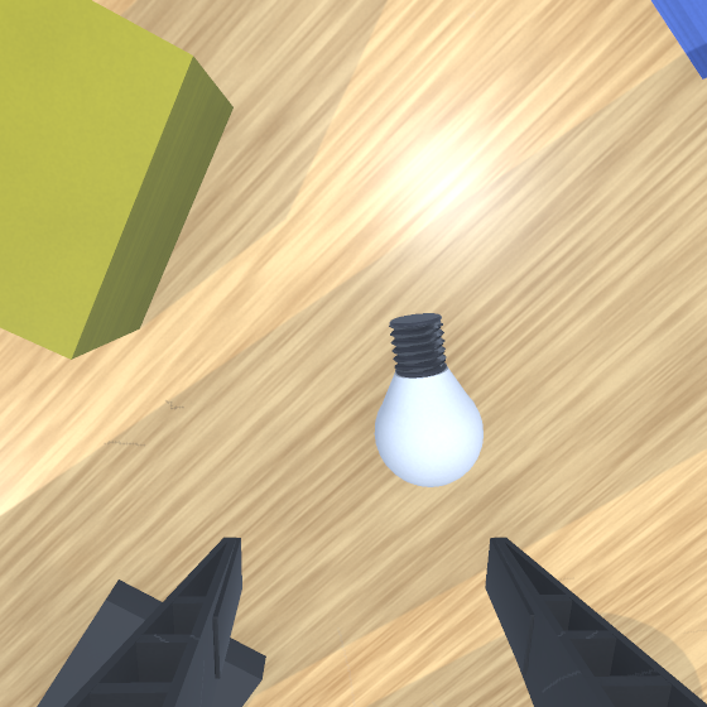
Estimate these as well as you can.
Camera view: the block near (94, 168) left or right of the gripper?
=> left
What left/right and up/down correction puts the bulb dead ahead of the jaws? Measure in centimeters. Round it. Count right and down as positive.
=> [+2, -4]
Please say if the point at (13, 697) is on the left or right of the tool.
=> left
Up or down from the gripper's aim in the wrist cam: how far to the block near (94, 168)? Measure in centimeters. Round it. Positive means down.
=> -9
From the fingertips, how far forward (along the gripper axis) is the point at (13, 697)? Measure in centimeters. Round it.
=> 3
Test item: indicate whether the point at (254, 496) is located left or right of the gripper.
=> left
If we only count the gripper's forward direction, how far is the point at (254, 496) from the fingertips? Measure in centimeters. Round it.
=> 3
